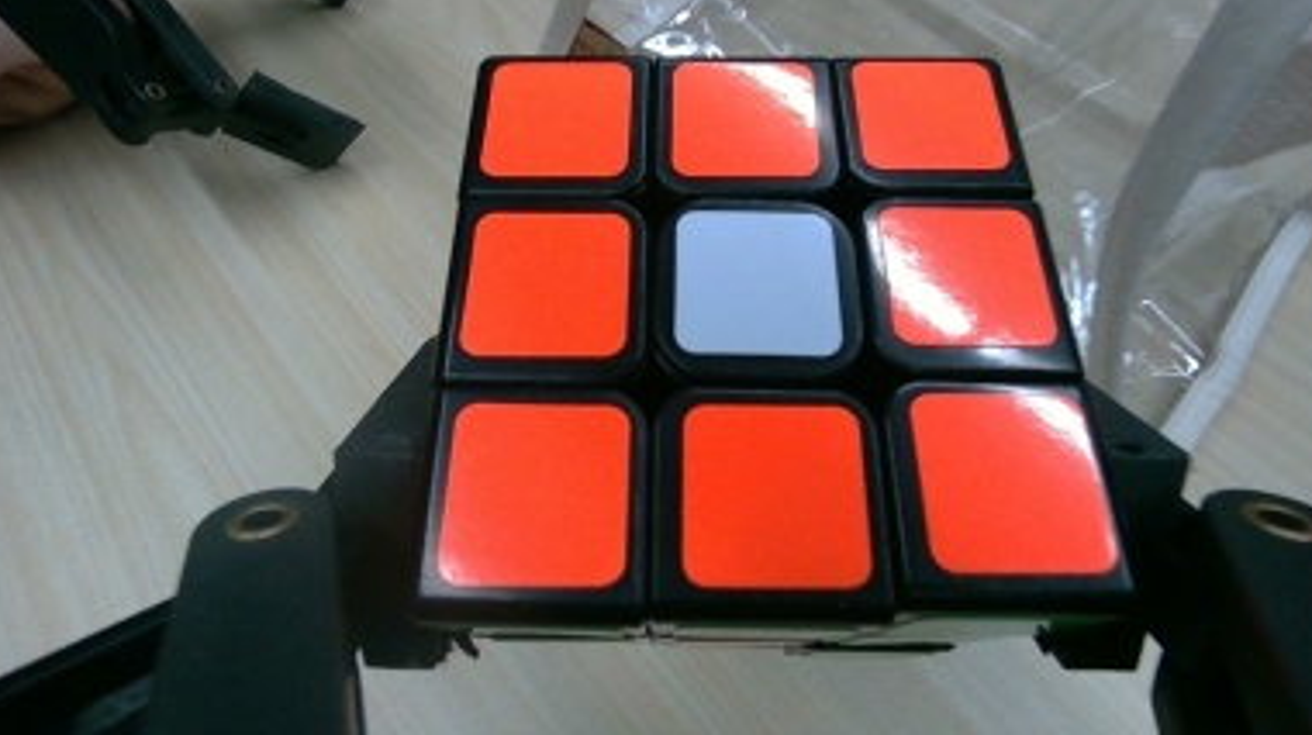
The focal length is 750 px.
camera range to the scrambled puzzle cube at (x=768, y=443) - 2.5 in.
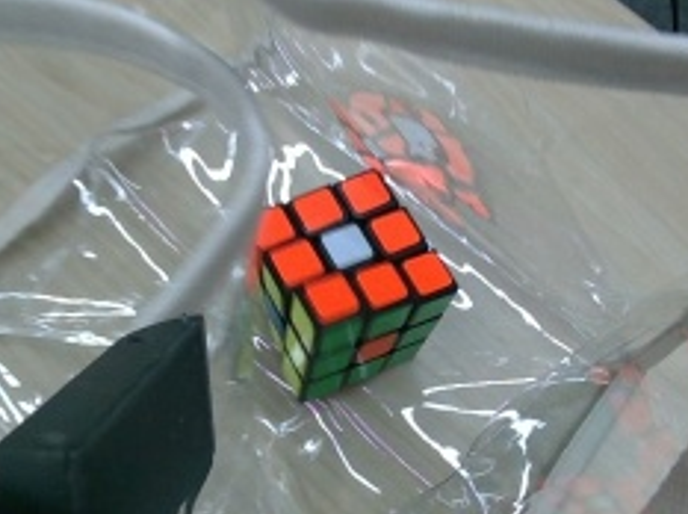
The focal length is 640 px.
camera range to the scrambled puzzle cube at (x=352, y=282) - 8.9 in.
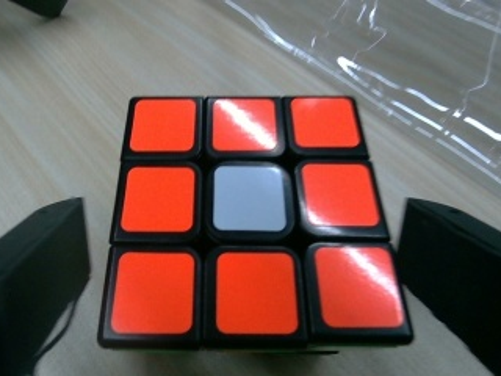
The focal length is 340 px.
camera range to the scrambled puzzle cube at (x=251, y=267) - 2.5 in.
